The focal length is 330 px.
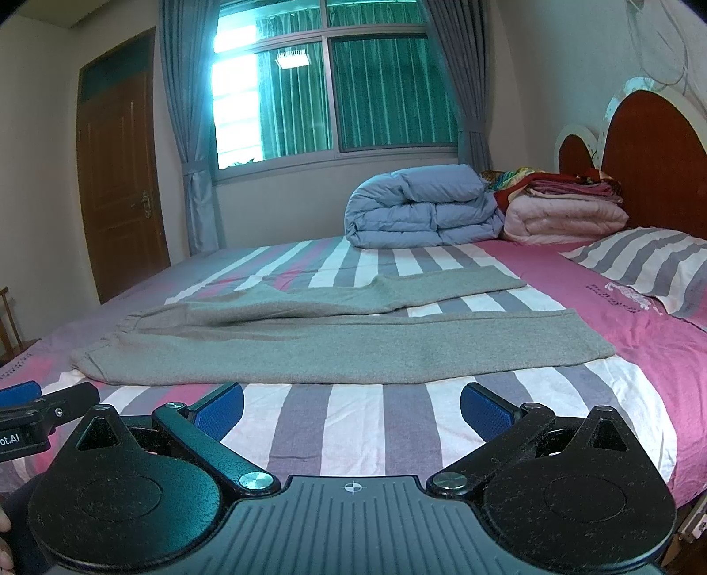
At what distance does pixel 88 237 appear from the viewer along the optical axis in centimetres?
194.6

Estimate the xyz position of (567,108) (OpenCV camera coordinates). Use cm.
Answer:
(110.0, -101.4, 119.3)

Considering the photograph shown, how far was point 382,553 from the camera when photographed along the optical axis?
0.130 feet

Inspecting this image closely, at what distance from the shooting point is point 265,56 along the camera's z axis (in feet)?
5.505

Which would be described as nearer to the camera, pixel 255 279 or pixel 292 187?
pixel 255 279

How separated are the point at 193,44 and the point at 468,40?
1739mm

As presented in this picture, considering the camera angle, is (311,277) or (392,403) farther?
(311,277)

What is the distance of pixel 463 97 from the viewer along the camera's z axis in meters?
1.593

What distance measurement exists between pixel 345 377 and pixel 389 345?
97 millimetres

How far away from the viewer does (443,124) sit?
71.58 inches

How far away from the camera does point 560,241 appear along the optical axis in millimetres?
962

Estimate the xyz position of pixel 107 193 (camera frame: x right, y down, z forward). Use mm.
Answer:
(-1815, -829, 1837)

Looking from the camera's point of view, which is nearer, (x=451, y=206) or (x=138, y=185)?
(x=451, y=206)

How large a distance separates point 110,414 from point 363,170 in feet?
6.492

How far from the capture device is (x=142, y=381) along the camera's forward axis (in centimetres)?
40.8

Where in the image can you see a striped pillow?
(645, 265)

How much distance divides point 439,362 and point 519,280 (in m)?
0.366

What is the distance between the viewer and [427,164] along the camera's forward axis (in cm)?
184.4
